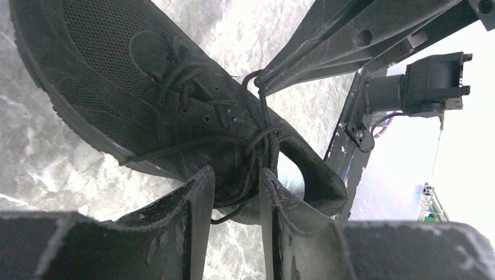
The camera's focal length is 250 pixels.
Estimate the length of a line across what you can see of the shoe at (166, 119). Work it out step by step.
Real size ≈ 10.2 cm
Edges: (134, 169), (207, 56)
Size in the image = √((207 - 134)² + (169 - 56)²) = 135 px
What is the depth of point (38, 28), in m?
0.132
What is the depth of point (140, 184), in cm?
21.8
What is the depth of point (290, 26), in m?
0.339
